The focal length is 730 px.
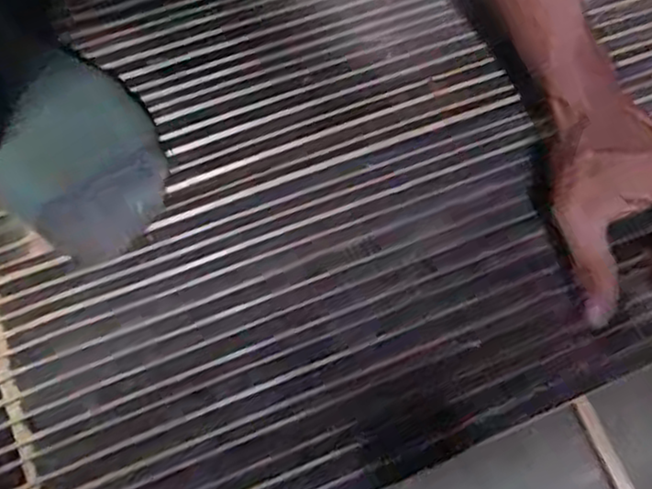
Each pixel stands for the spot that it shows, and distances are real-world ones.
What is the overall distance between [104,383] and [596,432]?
0.28m

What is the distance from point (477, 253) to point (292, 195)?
0.13 meters

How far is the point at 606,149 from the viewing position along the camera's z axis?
0.39 m

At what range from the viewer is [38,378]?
0.43 meters

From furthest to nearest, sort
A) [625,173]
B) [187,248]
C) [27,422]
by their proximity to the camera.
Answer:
[187,248], [27,422], [625,173]

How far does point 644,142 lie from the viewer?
0.39m

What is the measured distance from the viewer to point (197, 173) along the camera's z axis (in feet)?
1.61

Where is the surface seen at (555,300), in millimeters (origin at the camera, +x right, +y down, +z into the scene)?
(131, 32, 408)

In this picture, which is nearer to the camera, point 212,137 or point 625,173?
point 625,173

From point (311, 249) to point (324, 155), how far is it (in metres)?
0.07

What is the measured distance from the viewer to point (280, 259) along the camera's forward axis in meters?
0.47

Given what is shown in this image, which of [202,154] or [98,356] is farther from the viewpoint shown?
[202,154]

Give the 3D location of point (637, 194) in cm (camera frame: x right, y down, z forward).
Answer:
(16.9, -2.7, 37.9)

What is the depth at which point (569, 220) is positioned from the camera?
39.1 cm

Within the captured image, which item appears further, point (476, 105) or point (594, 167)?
point (476, 105)

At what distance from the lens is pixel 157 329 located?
44.9cm

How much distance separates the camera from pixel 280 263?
0.47 meters

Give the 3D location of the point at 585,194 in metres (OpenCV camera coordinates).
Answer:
(0.143, -0.028, 0.387)

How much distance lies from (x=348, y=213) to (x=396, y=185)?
36mm

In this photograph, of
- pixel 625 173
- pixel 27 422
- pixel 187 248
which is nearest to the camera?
pixel 625 173

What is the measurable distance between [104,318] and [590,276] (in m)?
0.28

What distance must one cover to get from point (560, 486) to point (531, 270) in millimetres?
314

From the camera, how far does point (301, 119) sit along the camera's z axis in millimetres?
504
